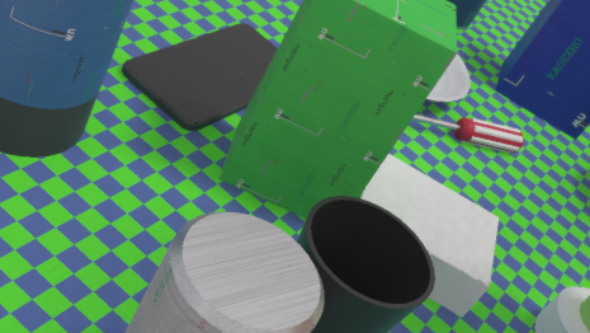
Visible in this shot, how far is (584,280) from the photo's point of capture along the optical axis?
0.693 meters

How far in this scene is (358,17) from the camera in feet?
1.639

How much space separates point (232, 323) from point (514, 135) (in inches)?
19.35

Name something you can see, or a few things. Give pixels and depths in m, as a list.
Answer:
- phone [203,75]: 0.652 m

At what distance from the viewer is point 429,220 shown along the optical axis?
23.43 inches

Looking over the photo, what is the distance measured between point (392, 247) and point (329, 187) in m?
0.097

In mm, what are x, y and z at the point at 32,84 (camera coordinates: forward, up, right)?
(486, 46, -148)

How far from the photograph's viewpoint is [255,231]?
0.395 m

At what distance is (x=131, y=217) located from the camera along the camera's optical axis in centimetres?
52.4

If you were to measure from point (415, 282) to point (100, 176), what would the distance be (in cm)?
20.8

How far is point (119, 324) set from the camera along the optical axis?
462 mm

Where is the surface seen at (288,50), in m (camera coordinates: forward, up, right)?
(0.519, 0.070, -0.004)

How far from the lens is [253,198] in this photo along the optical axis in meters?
0.586

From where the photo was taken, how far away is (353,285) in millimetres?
509
